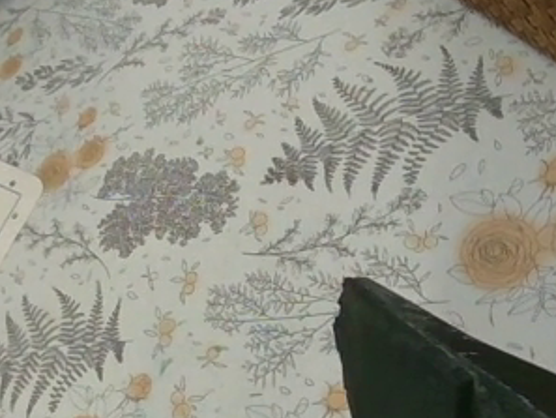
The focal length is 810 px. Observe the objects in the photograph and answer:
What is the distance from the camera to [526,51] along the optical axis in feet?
1.699

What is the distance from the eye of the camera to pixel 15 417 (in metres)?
0.564

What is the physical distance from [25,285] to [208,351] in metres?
0.184

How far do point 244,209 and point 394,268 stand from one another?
11.6 cm

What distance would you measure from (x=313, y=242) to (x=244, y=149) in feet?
0.321

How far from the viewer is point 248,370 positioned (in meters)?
0.502

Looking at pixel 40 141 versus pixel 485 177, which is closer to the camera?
pixel 485 177

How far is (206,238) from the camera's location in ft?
1.837

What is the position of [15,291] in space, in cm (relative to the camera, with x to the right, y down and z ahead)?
(-20.8, 6.6, 62.0)

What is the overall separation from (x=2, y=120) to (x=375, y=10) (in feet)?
1.165

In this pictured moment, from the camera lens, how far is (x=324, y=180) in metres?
0.539

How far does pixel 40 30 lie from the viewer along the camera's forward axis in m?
0.759

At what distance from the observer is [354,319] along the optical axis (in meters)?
0.144

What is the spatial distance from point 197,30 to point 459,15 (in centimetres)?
21.0

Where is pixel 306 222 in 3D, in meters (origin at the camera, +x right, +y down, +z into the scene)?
(0.016, 0.008, 0.531)

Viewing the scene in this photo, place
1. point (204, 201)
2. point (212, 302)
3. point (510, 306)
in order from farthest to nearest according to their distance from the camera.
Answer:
point (204, 201) > point (212, 302) > point (510, 306)

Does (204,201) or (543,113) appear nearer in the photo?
(543,113)

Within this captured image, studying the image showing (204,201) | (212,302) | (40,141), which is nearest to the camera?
(212,302)

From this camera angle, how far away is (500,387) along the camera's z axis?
98 mm

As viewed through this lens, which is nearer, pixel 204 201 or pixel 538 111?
pixel 538 111

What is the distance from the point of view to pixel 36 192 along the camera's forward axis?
0.659 metres

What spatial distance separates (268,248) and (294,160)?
0.213ft

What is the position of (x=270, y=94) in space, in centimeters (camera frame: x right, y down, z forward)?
(-0.7, -8.2, 59.1)
